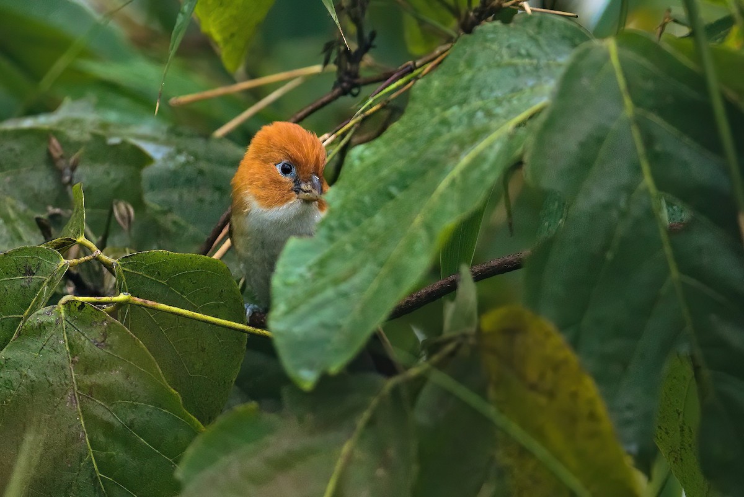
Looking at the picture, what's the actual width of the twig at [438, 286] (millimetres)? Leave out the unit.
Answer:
6
